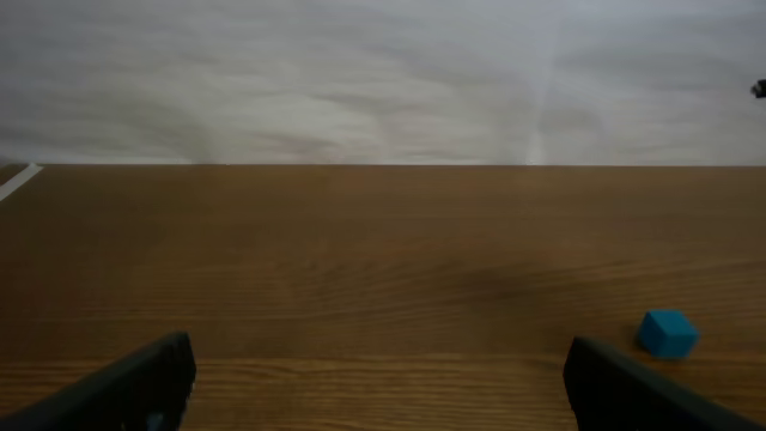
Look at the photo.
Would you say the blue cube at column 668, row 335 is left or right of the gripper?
right
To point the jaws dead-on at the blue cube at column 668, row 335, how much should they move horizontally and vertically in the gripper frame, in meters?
0.216 m right / 0.141 m down
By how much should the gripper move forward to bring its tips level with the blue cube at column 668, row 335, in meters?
about 0.168 m
